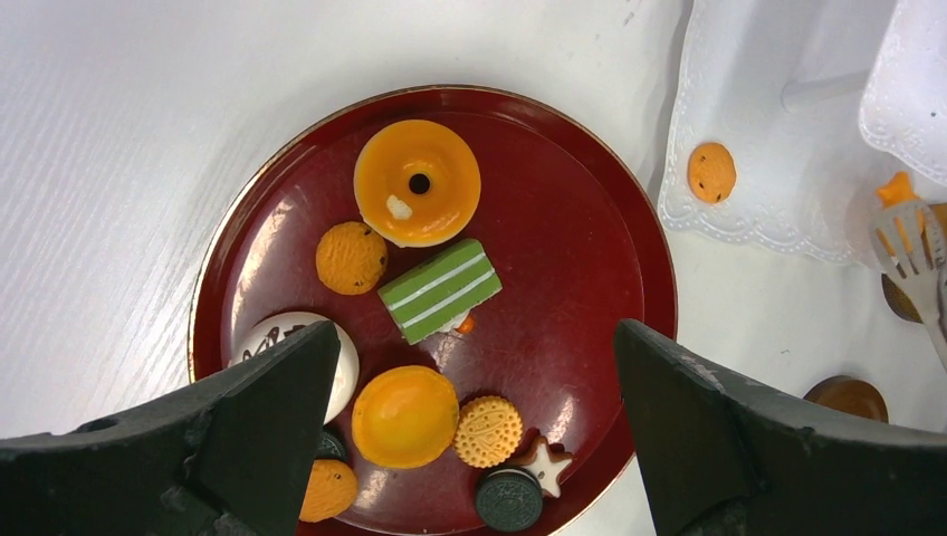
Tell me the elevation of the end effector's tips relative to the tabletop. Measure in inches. 6.3 inches
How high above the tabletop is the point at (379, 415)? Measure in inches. 1.1 inches
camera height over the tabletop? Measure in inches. 11.8 inches
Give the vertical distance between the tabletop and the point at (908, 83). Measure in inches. 5.3 inches
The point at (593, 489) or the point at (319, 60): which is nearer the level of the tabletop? The point at (319, 60)
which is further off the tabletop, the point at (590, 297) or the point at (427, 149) The point at (427, 149)
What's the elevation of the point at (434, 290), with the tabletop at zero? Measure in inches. 1.3 inches
